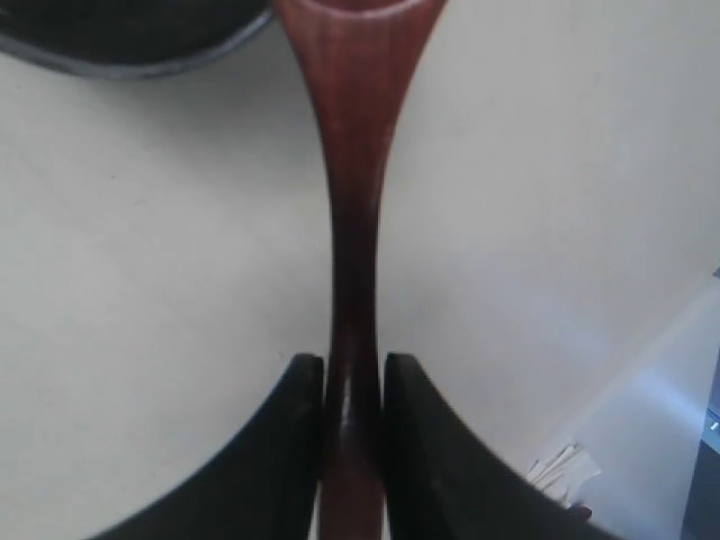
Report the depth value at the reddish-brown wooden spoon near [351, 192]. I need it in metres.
approx. 0.095 m
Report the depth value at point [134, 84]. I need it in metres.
approx. 0.155 m
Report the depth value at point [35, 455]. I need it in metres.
approx. 0.202 m
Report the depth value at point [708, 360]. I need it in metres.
approx. 0.657 m
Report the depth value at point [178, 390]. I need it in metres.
approx. 0.224 m
